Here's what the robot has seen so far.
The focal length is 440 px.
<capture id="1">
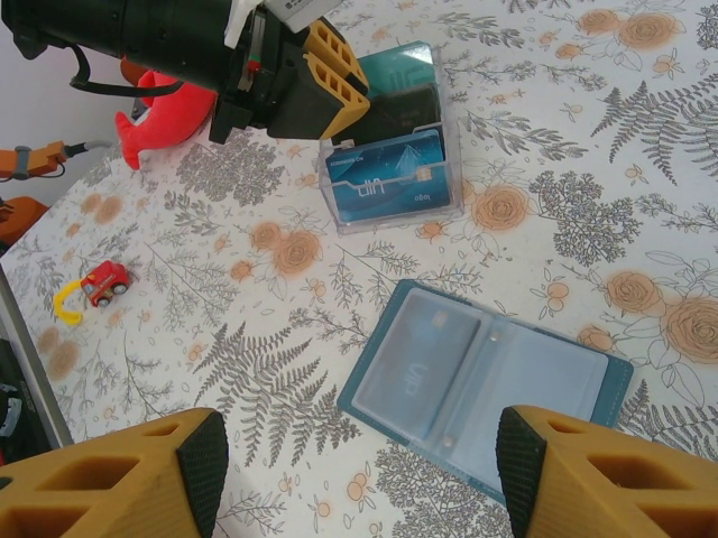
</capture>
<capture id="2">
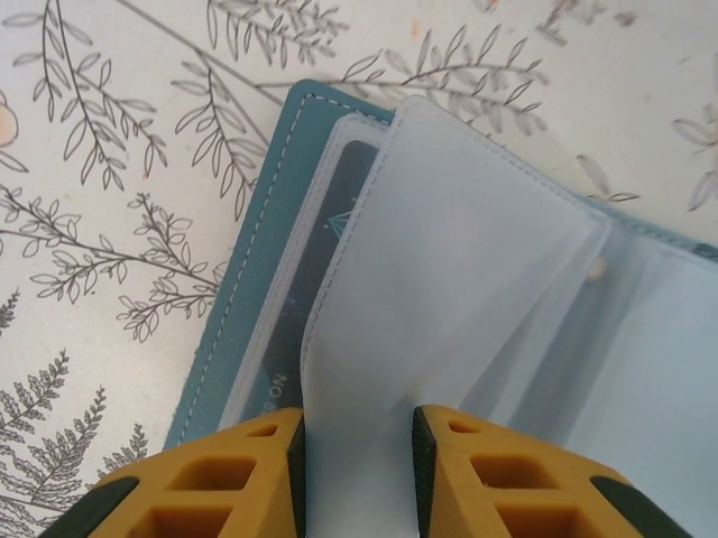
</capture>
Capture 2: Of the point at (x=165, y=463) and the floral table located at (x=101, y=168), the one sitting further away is the floral table located at (x=101, y=168).
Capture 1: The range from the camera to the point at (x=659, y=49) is 34 centimetres.
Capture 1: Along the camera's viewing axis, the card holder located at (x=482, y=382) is 28 centimetres out.
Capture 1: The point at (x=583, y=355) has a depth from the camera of 26 centimetres.
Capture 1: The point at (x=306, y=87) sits 27 centimetres from the camera.
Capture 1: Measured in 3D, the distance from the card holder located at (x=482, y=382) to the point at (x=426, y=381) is 4 centimetres.
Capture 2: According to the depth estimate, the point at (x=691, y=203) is 11 centimetres from the camera.
